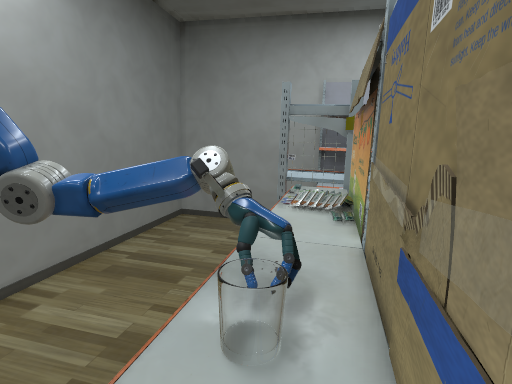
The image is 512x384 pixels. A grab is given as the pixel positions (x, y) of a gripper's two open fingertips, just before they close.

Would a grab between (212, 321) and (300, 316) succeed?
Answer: No

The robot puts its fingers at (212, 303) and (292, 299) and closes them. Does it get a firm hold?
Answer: Yes

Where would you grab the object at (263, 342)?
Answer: [[212, 295], [291, 297]]

